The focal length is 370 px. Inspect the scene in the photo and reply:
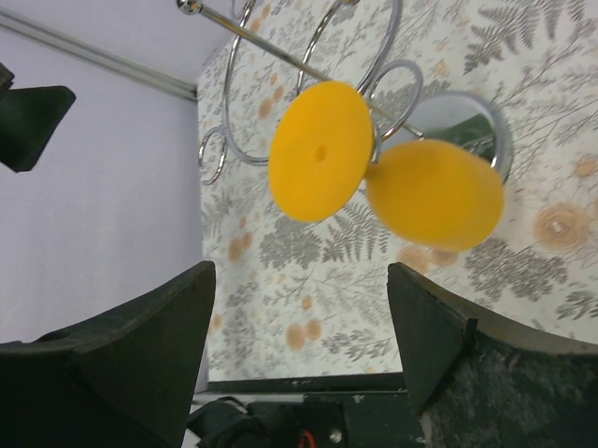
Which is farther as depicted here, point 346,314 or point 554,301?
point 346,314

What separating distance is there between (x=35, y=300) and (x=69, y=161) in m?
0.272

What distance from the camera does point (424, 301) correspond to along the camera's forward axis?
10.5 cm

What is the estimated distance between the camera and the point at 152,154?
0.841 metres

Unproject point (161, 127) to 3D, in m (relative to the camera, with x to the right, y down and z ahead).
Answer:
(-0.340, -0.244, 0.878)

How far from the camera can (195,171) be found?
906 millimetres

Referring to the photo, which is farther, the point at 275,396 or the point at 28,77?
the point at 28,77

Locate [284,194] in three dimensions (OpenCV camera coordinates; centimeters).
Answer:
(-1.0, -1.9, 20.7)

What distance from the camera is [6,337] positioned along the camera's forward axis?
22.53 inches

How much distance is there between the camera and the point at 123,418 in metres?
0.076

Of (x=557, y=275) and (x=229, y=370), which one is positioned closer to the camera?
(x=557, y=275)

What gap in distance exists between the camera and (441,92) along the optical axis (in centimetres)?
40.4

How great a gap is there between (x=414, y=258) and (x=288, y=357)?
9.86 inches

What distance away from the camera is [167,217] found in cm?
81.9

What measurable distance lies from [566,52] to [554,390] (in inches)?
15.28

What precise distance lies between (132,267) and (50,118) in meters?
0.510

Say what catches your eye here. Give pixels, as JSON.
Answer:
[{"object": "glass", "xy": [434, 190]}]

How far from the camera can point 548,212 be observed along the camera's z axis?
0.321 m
